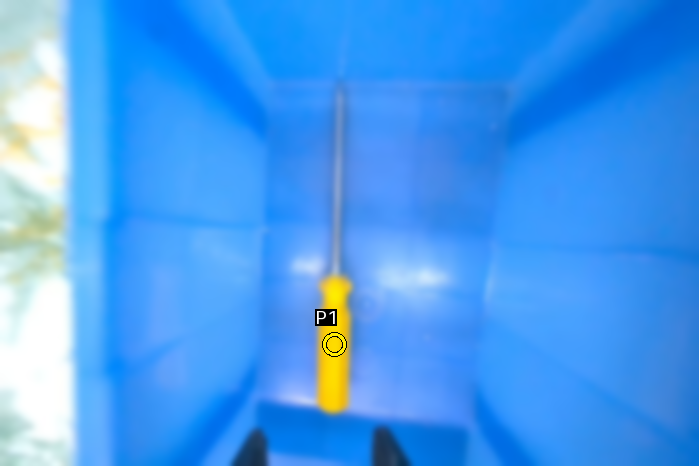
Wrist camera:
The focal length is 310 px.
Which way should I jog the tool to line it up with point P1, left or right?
Right.
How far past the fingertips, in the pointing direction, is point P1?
About 7 centimetres.
